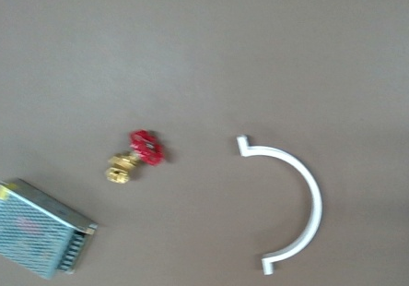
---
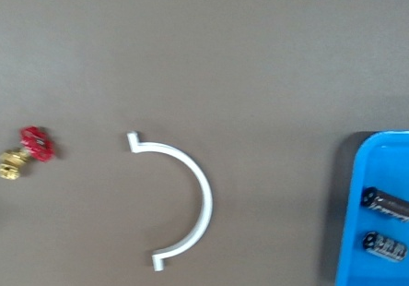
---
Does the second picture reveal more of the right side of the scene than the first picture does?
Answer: yes
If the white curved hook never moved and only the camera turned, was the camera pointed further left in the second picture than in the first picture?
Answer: no
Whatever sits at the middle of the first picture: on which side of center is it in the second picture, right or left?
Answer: left
